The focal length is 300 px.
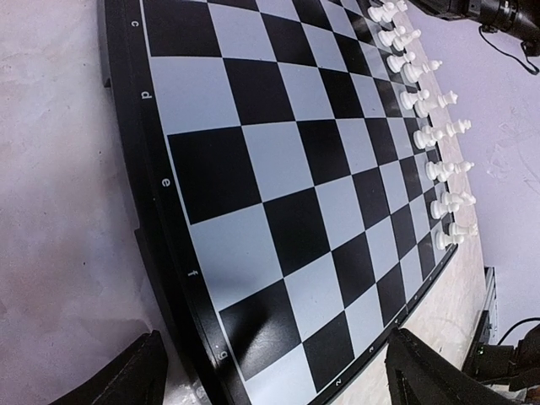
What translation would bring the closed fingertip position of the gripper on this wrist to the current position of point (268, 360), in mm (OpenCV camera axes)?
(-2, 16, 20)

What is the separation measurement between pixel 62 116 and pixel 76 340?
7.9 centimetres

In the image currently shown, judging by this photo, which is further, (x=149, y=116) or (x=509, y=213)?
(x=509, y=213)

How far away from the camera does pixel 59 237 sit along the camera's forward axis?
82mm

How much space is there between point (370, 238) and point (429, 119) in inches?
7.83

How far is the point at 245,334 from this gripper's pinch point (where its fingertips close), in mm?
19

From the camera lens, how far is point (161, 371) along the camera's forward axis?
0.302ft

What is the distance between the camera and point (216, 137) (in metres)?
0.116

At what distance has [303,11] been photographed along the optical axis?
174 millimetres

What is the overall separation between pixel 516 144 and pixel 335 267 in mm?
458

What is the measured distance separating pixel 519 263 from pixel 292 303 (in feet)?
1.847

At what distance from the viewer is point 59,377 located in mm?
72

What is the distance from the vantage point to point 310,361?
129 mm

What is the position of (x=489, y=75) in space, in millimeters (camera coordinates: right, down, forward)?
(351, -205, 357)

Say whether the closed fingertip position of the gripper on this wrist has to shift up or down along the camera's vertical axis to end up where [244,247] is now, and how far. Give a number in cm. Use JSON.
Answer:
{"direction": "up", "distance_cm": 3.3}

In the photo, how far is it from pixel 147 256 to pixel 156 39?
0.286 feet

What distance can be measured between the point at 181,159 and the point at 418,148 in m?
0.232

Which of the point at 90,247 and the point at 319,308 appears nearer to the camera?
the point at 90,247

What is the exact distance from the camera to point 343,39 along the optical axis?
0.201 metres

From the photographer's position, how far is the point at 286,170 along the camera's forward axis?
13.9 centimetres

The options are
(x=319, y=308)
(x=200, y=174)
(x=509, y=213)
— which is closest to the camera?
(x=200, y=174)

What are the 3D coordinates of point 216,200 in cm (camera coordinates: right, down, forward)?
(-2.1, -0.1, 11.2)

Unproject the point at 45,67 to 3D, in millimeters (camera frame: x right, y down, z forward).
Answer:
(-85, -52, 82)

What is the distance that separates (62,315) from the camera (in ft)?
0.258

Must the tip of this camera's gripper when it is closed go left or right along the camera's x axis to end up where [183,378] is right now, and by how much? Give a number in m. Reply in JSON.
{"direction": "left", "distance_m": 0.036}

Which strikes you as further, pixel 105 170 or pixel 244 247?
pixel 244 247

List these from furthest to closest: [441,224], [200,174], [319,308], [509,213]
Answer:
[509,213] > [441,224] > [319,308] > [200,174]
